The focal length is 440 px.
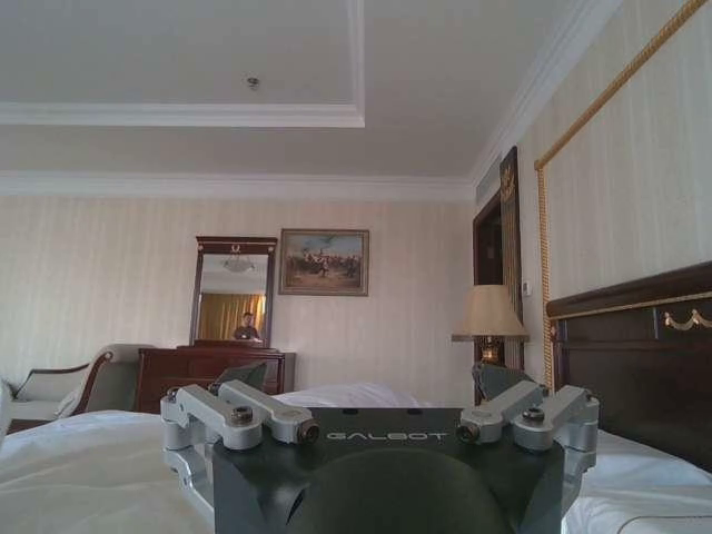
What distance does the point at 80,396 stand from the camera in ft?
9.863

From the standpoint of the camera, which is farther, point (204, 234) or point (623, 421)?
point (204, 234)

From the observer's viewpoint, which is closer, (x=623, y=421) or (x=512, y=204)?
(x=623, y=421)

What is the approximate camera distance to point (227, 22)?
2224 mm

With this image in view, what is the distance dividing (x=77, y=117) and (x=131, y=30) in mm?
1116

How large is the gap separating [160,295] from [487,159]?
9.721 feet

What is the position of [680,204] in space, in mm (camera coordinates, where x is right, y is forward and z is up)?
(954, 1250, 191)

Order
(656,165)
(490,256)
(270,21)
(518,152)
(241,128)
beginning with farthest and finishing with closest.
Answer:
(490,256) → (241,128) → (518,152) → (270,21) → (656,165)

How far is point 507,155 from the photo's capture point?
2.785m

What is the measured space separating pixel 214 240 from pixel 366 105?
1839 mm

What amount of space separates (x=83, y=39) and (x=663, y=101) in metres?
2.749

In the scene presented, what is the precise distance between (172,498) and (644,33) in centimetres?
186.4

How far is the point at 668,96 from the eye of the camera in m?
1.323

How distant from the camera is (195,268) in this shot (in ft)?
12.627

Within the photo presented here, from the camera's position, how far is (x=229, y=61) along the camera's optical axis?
2.540 metres

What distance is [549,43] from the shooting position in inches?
84.25

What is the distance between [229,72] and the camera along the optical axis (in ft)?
8.649

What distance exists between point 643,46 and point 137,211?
386.4cm

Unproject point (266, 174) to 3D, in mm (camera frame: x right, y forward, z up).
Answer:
(-749, 3875, 853)

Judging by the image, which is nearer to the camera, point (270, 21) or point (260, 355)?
point (270, 21)

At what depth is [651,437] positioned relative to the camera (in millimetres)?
1316

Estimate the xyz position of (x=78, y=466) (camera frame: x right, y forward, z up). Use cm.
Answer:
(-40.4, 64.1, -29.2)

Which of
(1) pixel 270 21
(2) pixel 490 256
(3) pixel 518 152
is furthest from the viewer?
(2) pixel 490 256
